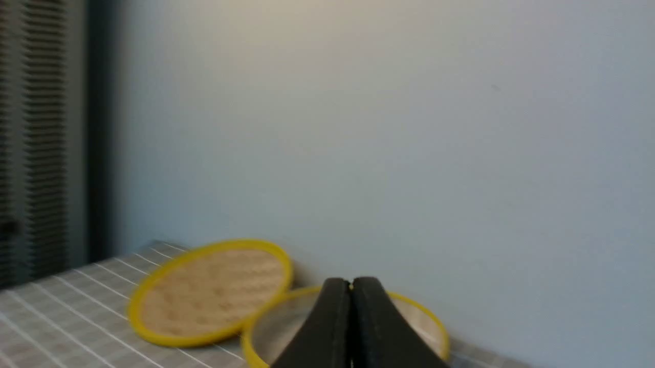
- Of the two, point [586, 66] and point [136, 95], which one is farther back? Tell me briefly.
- Looks like point [136, 95].
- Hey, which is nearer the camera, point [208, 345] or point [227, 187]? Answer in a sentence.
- Point [208, 345] is in front.
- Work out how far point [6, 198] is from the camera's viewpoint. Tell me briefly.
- Roughly 37.4 in from the viewpoint.
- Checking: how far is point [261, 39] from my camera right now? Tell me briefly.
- 33.1 in from the camera.
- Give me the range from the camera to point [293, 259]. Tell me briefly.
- Maybe 34.9 in.
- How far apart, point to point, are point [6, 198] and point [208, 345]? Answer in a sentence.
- It's about 23.5 in.
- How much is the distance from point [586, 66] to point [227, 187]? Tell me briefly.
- Looks like 26.7 in.
